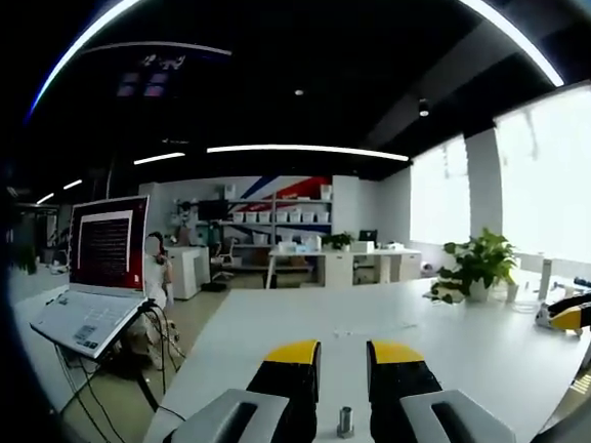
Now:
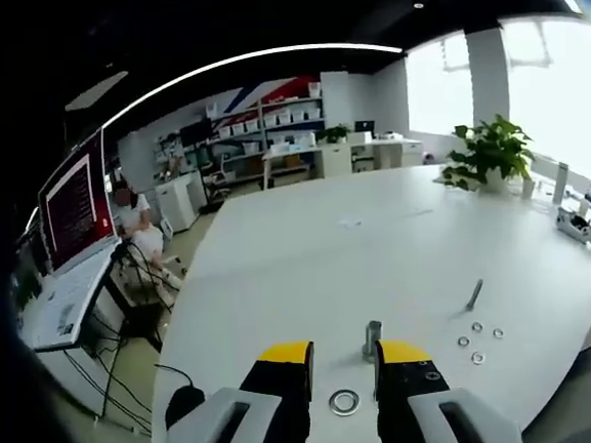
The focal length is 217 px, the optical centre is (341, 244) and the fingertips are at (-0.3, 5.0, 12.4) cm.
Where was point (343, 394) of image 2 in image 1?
out of view
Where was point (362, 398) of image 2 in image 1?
out of view
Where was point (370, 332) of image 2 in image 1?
[343, 415]
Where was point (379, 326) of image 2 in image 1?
[350, 410]
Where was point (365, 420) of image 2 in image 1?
out of view
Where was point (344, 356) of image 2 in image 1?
[321, 431]
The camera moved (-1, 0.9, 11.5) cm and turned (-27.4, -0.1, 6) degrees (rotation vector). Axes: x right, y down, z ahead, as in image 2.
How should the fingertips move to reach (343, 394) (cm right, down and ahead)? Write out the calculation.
Match in image 1: out of view, so can't triangulate
Depth by eye ≈ 22.2 cm
Right of the camera ≈ 0.3 cm
Down from the camera ≈ 18.7 cm
From the fingertips = (right, down, depth) - fingertips = (0.3, 18.7, 22.2) - (-0.3, 5.0, 12.4) = (0.6, 13.7, 9.8) cm
Between the fingers? no
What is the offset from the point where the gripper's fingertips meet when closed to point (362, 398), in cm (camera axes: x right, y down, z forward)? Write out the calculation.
Match in image 1: out of view, so can't triangulate
Depth by eye ≈ 21.6 cm
Right of the camera ≈ 2.6 cm
Down from the camera ≈ 18.9 cm
From the fingertips = (right, down, depth) - fingertips = (2.6, 18.9, 21.6) - (-0.3, 5.0, 12.4) = (2.9, 13.9, 9.2) cm
Between the fingers? no
